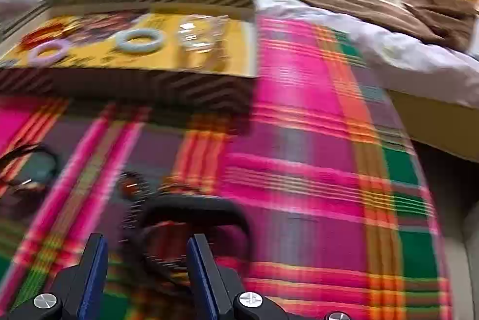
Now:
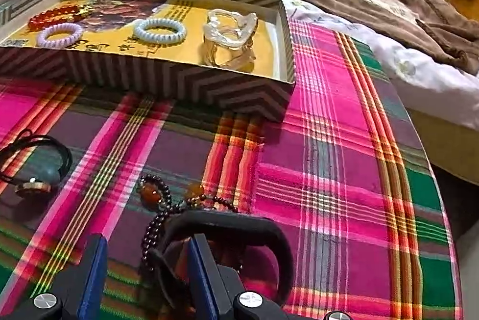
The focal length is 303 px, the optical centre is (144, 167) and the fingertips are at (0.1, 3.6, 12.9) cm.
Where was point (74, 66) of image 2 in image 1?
[62, 81]
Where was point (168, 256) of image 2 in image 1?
[146, 239]
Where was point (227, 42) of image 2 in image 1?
[196, 46]
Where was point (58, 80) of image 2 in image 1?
[48, 94]
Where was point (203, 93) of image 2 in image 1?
[177, 94]
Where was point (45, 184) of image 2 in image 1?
[37, 184]
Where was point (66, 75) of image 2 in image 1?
[54, 89]
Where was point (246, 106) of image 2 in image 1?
[216, 102]
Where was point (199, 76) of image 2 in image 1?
[171, 79]
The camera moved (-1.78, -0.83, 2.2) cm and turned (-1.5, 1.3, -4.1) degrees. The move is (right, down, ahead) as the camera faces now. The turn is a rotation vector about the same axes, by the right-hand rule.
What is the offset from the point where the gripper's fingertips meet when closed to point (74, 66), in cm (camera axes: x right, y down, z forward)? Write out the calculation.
Same point in image 1: (62, 81)
Lens distortion: too large to triangulate
Depth ≈ 22.9 cm
Right of the camera ≈ -5.6 cm
Down from the camera ≈ -8.1 cm
From the fingertips = (right, down, depth) - fingertips = (-5.6, -8.1, 22.9) - (0.1, 3.6, 12.9) = (-5.7, -11.7, 10.0) cm
Between the fingers? no
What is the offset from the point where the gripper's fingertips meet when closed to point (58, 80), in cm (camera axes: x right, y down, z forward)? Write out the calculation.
Same point in image 1: (48, 94)
Lens distortion: too large to triangulate
Depth ≈ 25.1 cm
Right of the camera ≈ -7.6 cm
Down from the camera ≈ -7.6 cm
From the fingertips = (right, down, depth) - fingertips = (-7.6, -7.6, 25.1) - (0.1, 3.6, 12.9) = (-7.7, -11.2, 12.2) cm
Between the fingers? no
